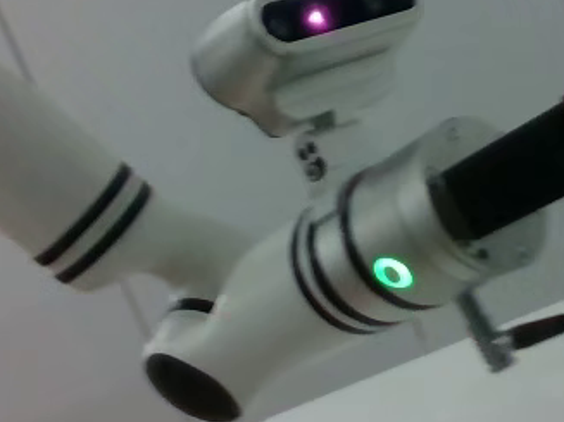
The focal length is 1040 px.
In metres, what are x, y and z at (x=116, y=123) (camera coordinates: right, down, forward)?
(-0.182, -0.097, 1.180)

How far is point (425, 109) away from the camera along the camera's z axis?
3.812 ft

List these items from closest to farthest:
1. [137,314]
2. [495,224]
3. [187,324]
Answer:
[495,224] < [187,324] < [137,314]

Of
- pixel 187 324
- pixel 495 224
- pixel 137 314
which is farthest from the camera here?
pixel 137 314

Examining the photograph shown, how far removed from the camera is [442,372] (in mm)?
645

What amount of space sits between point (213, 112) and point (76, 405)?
1.141ft

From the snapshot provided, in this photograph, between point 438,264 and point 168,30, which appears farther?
point 168,30

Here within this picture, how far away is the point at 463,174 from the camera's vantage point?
31.8cm

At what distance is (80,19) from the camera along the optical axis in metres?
1.166

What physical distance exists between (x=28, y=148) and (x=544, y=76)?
0.850m

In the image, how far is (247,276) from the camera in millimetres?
412

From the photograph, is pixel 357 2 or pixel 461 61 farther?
pixel 461 61

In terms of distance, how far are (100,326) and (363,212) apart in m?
0.816

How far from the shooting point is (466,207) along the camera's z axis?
1.051 feet

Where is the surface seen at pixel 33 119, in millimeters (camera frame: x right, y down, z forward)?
(-94, -35, 411)

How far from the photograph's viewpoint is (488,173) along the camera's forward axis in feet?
1.014

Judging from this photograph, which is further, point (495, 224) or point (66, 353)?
point (66, 353)

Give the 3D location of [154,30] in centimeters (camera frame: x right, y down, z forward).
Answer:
(-13.8, -19.8, 116.4)

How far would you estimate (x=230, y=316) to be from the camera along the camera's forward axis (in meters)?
0.417

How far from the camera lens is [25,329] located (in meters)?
1.120

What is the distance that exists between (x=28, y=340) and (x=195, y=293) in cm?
72.1

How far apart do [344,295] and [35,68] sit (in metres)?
0.882

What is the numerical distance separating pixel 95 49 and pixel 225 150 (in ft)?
0.580
